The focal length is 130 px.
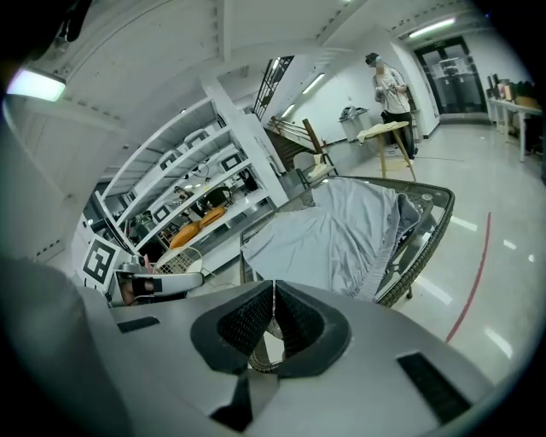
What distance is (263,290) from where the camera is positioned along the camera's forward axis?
86 mm

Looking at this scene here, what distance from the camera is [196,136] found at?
1.190 metres

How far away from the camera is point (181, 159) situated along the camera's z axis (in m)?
1.079

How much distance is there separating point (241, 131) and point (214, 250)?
1.757 m

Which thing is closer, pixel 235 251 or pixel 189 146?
pixel 189 146

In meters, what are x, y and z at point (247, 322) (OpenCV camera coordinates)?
(-0.016, 0.065, 0.066)

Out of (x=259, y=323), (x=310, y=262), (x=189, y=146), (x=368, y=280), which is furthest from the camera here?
(x=189, y=146)

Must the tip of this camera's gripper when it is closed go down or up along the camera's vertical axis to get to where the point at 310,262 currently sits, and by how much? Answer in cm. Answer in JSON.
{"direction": "down", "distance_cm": 5.5}

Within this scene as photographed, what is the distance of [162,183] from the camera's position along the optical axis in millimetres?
1275

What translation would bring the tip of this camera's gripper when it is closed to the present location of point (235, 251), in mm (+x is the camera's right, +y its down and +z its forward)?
(-487, 392, 1520)

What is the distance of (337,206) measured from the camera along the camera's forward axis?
41.9 centimetres

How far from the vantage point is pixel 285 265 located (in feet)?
1.090

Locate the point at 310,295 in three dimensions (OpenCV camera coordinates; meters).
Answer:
(0.023, 0.049, 0.072)

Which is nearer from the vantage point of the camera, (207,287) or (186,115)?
(186,115)

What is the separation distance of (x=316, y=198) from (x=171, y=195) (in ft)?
6.433

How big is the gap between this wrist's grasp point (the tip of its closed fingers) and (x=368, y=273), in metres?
0.194

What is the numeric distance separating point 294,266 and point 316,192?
416mm

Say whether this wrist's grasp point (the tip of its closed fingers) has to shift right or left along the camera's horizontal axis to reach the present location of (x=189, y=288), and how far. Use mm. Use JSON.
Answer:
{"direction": "left", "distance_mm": 110}

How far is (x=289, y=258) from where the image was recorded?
1.132 ft

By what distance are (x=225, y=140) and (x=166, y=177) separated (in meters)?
0.871

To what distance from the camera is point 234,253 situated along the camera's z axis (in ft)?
5.329

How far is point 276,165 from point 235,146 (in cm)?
241.2

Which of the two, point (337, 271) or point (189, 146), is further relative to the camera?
point (189, 146)

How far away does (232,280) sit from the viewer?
1.400 meters

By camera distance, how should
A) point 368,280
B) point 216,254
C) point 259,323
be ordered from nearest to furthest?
point 259,323 < point 368,280 < point 216,254

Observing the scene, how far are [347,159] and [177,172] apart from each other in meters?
3.397

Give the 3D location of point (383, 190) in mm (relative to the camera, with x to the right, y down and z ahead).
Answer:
(345, -84, 331)
